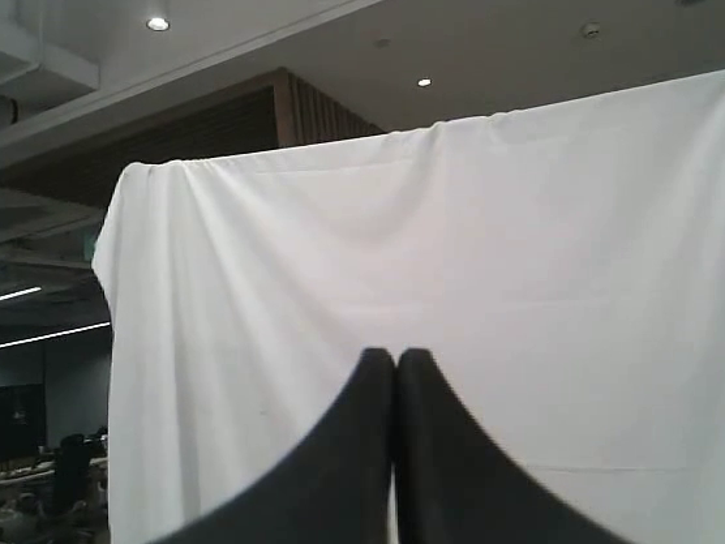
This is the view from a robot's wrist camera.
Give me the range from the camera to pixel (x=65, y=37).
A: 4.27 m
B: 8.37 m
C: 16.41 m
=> A
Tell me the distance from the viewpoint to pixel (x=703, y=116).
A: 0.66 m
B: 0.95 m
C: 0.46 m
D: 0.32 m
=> B
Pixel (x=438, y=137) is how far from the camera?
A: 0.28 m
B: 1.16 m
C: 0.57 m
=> B
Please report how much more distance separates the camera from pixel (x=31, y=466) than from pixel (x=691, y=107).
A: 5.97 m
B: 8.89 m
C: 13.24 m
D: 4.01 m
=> D
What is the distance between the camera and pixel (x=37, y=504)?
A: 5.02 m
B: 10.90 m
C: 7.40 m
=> A
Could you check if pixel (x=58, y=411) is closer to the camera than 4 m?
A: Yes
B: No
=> B
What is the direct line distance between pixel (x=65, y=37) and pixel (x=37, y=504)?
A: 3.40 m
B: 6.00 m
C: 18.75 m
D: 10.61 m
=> A
